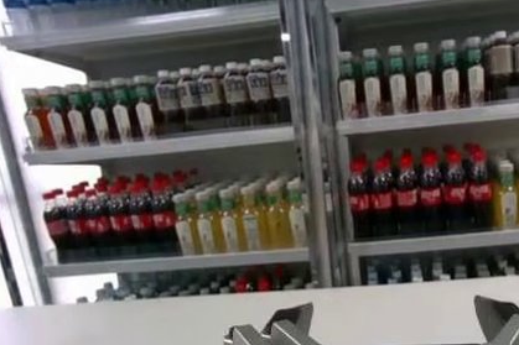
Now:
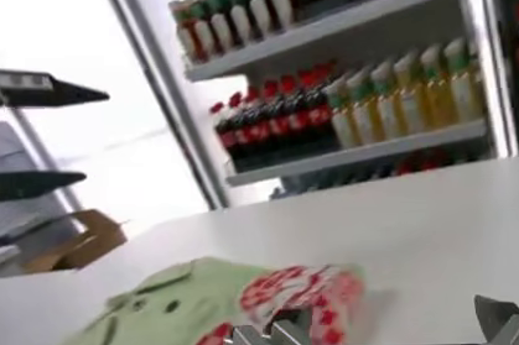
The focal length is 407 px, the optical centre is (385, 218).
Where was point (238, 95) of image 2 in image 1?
[83, 186]
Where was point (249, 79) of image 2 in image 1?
[103, 172]
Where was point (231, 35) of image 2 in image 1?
[86, 131]
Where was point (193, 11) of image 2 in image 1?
[49, 102]
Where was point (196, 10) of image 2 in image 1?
[52, 101]
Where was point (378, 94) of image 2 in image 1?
[223, 210]
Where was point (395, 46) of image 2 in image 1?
[255, 168]
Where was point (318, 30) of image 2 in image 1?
[175, 146]
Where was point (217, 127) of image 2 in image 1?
[47, 214]
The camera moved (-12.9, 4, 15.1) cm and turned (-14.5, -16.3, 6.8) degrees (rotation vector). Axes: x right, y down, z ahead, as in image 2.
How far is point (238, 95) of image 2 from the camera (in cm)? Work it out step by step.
Match in image 1: (83, 186)
Lens distortion: small
Without the rotation = (83, 186) rotated by (14.5, 16.3, -6.8) degrees = (220, 117)
Disparity in y = 117 - 95 = 22 px
Pixels from centre = 117 - 218 = -101 px
Depth = (focal length * move down - pixels from centre * move ahead) / disparity = (407 * 4 - (-101) * 15.1) / 22 = (1628 - (-1525.1)) / 22 = 3153.1 / 22 = 143.3 cm
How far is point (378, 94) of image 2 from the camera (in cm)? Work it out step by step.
Match in image 1: (223, 210)
Lens distortion: small
Without the rotation = (223, 210) rotated by (14.5, 16.3, -6.8) degrees = (338, 120)
Disparity in x = 338 - 378 = -40 px
Pixels from centre = 338 - 385 = -47 px
Depth = (focal length * move right - pixels from centre * move ahead) / disparity = (407 * (-12.9) - (-47) * 15.1) / (-40) = (-5250.3 - (-709.7)) / (-40) = -4540.6 / (-40) = 113.5 cm
